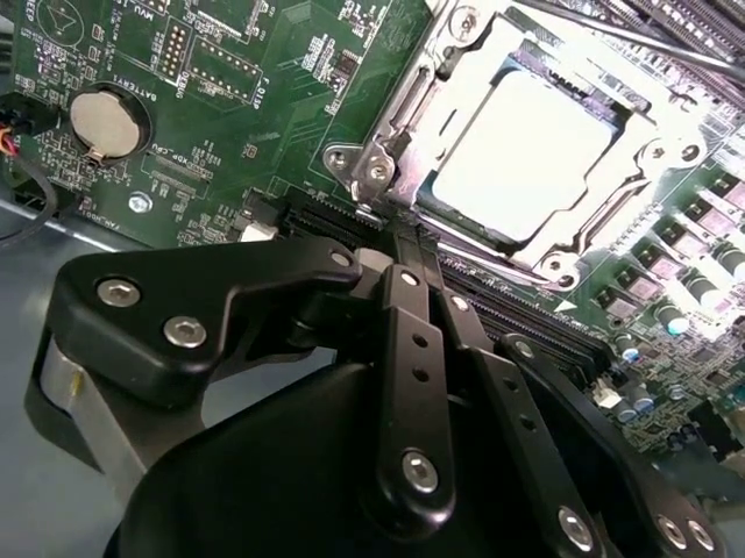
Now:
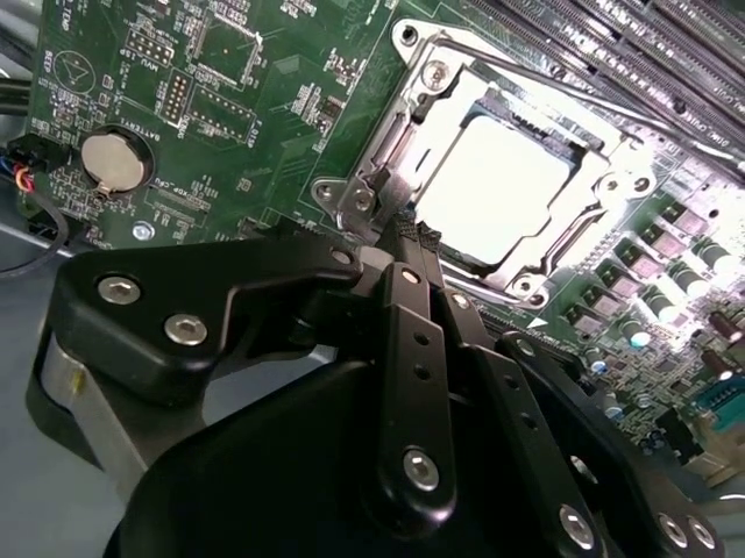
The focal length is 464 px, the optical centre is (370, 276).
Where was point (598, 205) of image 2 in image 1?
[641, 175]
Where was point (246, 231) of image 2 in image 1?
[251, 203]
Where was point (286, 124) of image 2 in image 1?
[296, 82]
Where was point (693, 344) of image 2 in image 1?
[734, 332]
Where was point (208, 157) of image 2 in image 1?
[210, 120]
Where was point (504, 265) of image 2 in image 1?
[533, 242]
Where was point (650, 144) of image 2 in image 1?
[703, 106]
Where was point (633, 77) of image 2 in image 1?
[690, 27]
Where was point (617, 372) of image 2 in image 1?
[649, 361]
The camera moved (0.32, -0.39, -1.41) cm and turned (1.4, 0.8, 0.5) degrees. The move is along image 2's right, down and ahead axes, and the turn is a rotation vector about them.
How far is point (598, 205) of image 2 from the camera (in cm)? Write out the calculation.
In image 1: (641, 175)
Lens distortion: small
Corrected for the turn = (641, 175) rotated by (-1.4, -0.8, -0.5) degrees = (630, 185)
Parallax in x = 630 - 598 = 32 px
Pixels from centre = 630 - 370 = 260 px
Depth = (focal length × move right - pixels from centre × move ahead) / parallax = (464 × 0.32 - 260 × (-1.41)) / 32 = (148.48 - (-366.6)) / 32 = 515.08 / 32 = 16.1 cm
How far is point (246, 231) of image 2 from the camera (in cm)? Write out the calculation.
In image 1: (251, 203)
Lens distortion: small
Corrected for the turn = (251, 203) rotated by (-1.4, -0.8, -0.5) degrees = (244, 215)
Parallax in y = 215 - 231 = -16 px
Pixels from centre = 215 - 276 = -61 px
Depth = (focal length × move down - pixels from centre × move ahead) / parallax = (464 × (-0.39) - (-61) × (-1.41)) / (-16) = (-180.96 - 86.01) / (-16) = -266.97 / (-16) = 16.7 cm
